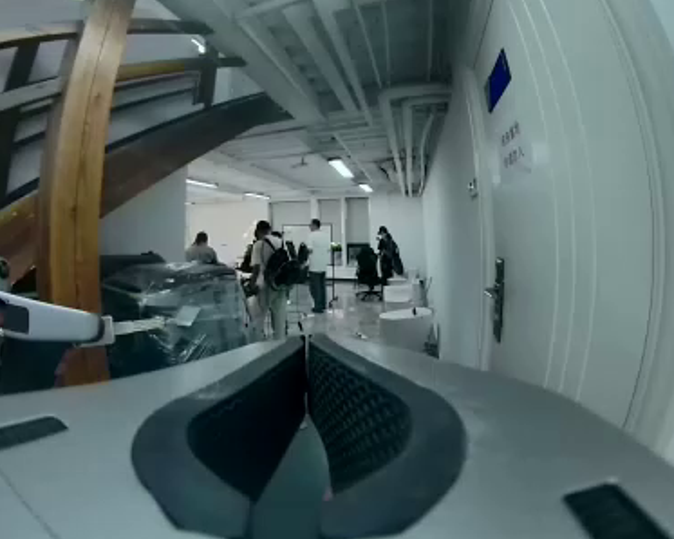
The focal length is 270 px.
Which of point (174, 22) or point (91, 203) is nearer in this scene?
point (91, 203)

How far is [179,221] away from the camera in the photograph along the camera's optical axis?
2652 millimetres

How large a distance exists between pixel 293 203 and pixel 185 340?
13.804 ft

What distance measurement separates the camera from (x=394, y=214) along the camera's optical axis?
16.879 feet

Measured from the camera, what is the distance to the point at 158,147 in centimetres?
91.8

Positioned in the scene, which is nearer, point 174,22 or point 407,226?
point 174,22

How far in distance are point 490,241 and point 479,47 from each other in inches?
32.58

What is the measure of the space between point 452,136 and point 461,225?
2.165 ft

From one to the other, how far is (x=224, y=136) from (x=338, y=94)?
0.975 meters

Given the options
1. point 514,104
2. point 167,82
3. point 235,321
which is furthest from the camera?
point 167,82

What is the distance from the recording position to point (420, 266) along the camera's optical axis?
213.52 inches

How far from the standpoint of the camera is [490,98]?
0.852 meters

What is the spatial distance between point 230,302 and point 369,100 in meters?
1.950

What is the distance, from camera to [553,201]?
564 mm

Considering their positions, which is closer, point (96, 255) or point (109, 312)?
point (96, 255)

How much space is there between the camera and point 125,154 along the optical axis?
78.4 centimetres

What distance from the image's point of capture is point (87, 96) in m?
0.496

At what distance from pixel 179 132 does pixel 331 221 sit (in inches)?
163.38

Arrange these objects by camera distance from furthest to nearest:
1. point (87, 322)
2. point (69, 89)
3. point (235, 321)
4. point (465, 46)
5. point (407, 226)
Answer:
point (407, 226) → point (235, 321) → point (465, 46) → point (69, 89) → point (87, 322)

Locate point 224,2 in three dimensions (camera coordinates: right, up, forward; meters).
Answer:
(-0.524, 1.261, 0.836)

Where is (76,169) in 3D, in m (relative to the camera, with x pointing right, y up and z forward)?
(-0.734, 0.244, 0.530)

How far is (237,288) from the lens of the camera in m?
1.536

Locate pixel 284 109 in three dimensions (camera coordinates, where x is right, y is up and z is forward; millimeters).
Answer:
(-434, 1352, 2012)
